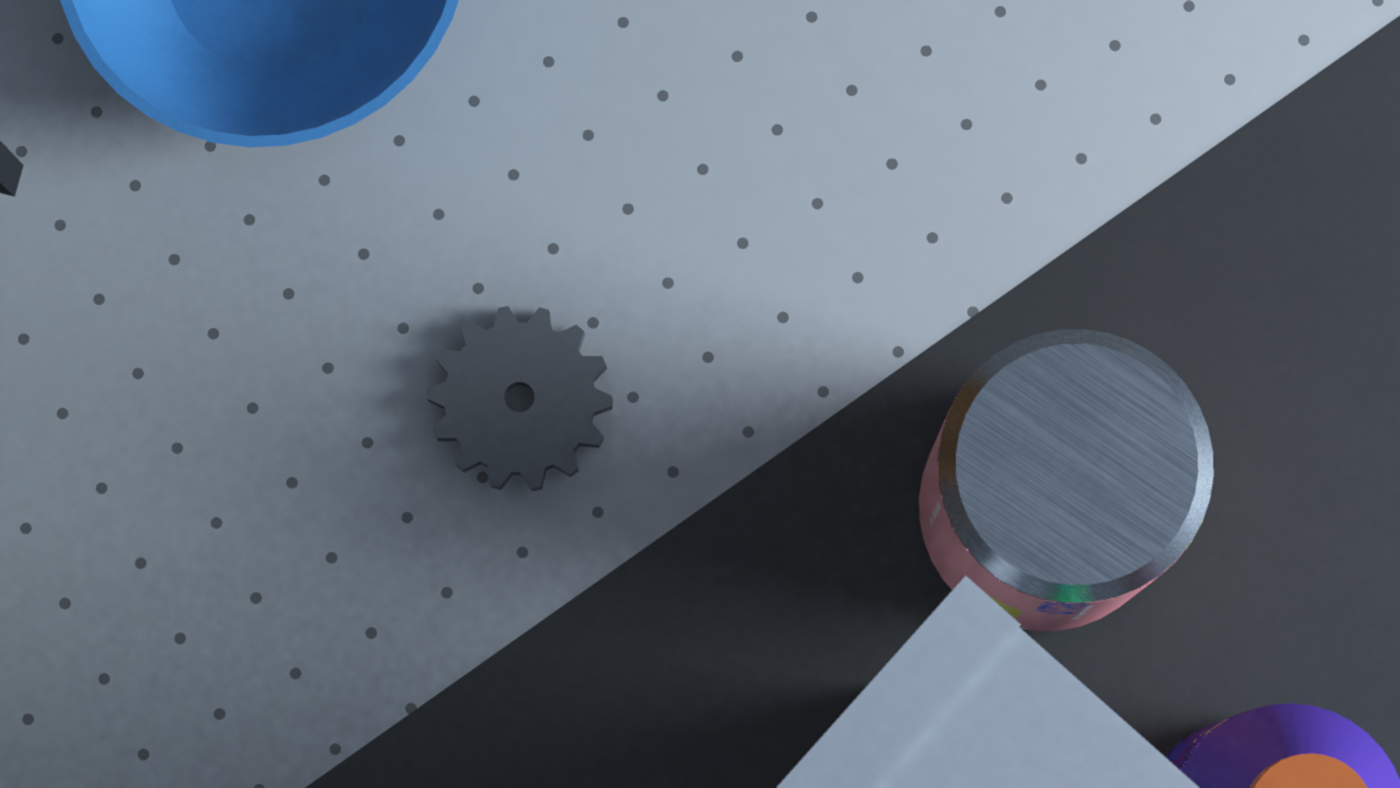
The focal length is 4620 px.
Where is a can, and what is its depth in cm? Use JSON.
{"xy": [1066, 477], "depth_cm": 110.3}
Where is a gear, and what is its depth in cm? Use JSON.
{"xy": [506, 369], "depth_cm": 122.1}
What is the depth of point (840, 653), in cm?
122.0
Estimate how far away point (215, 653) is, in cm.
122.2
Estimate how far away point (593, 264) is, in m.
1.233
